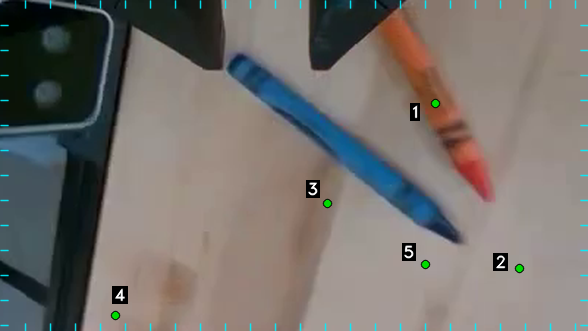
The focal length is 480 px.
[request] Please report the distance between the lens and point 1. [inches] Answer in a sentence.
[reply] It's roughly 5.3 inches from the lens.
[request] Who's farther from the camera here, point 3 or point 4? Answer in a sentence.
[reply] Point 4 sits farther back.
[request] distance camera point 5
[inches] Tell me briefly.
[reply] Maybe 5.9 inches.
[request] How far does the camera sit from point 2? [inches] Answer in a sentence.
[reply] That's 5.5 inches.
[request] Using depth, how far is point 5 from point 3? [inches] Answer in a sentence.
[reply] I get 1.4 inches.
